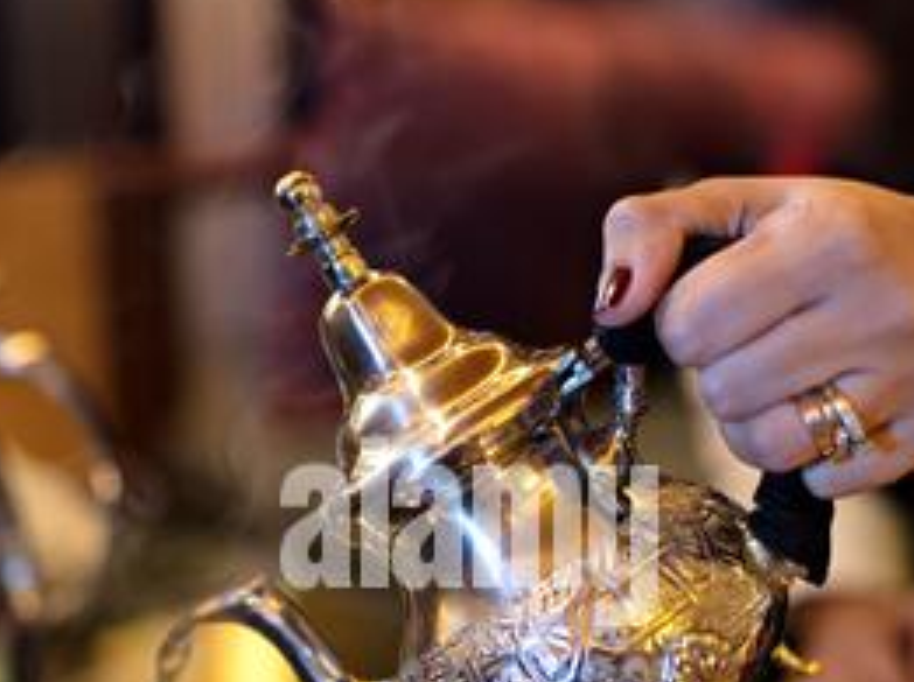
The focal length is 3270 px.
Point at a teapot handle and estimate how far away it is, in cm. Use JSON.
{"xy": [775, 491], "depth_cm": 90.9}
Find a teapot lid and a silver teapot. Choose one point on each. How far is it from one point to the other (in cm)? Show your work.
Teapot lid: pixel (418, 361), depth ≈ 88.9 cm
Silver teapot: pixel (544, 617), depth ≈ 89.9 cm
Difference across the image ≈ 7.8 cm
Depth difference = 89.9 - 88.9 = 1.0 cm
Total distance = sqrt(difference across the image^2 + depth difference^2) = sqrt(7.8^2 + 1.0^2) = 7.9 cm
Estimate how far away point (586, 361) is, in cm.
89.2
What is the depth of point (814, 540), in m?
0.91
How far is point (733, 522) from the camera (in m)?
0.91
